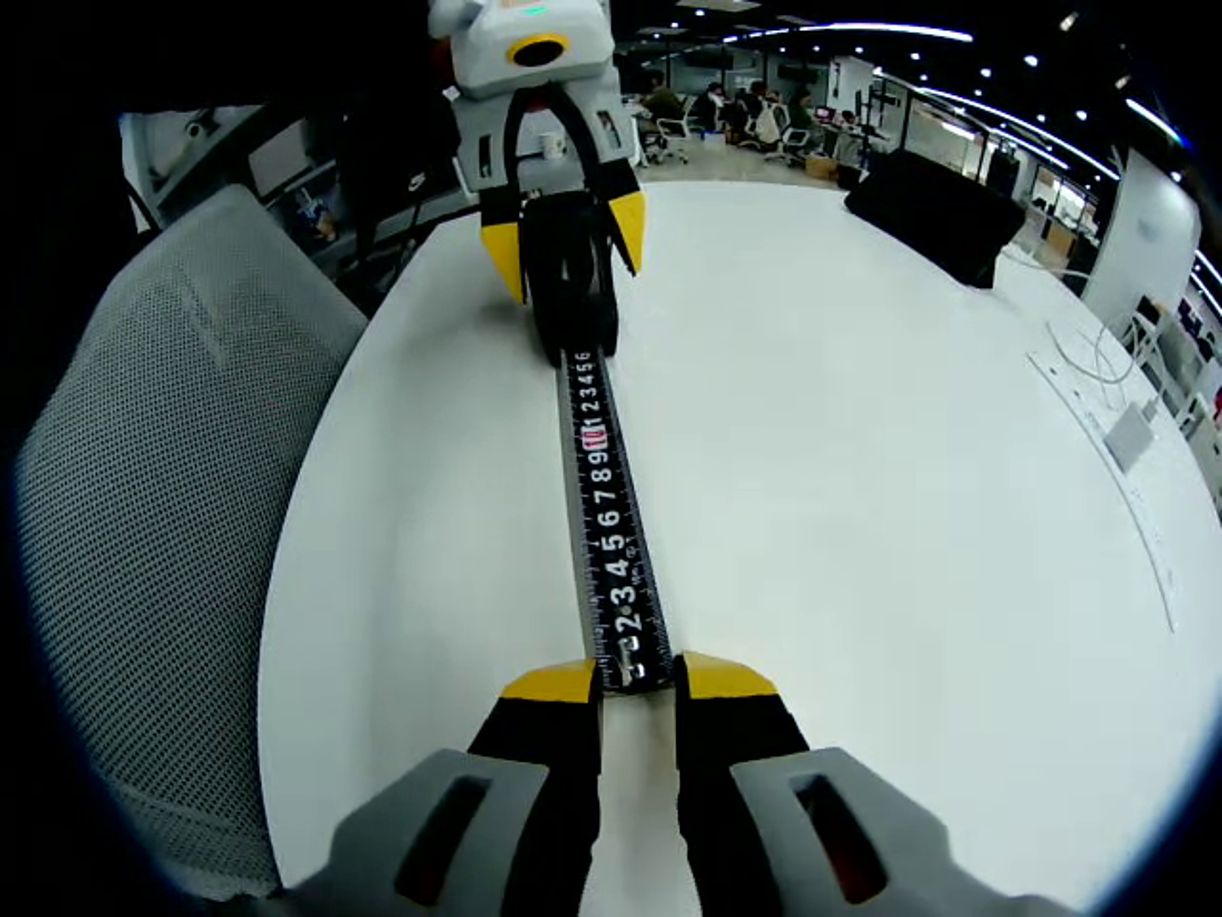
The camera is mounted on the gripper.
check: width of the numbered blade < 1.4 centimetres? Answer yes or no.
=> No.
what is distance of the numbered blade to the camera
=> Roughly 12.0 centimetres.
